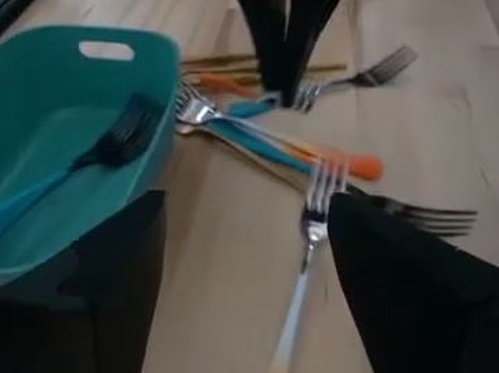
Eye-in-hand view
Operator: If this photo is mirrored horizontally, which side of the teal fork at (46, 185) will the orange-handled fork at (292, 318) be on, left or right?
Robot: Left
Operator: Suppose the image were accidentally flipped horizontally. Would the orange-handled fork at (292, 318) then show up to the left or right of the teal fork at (46, 185)?
Robot: Left
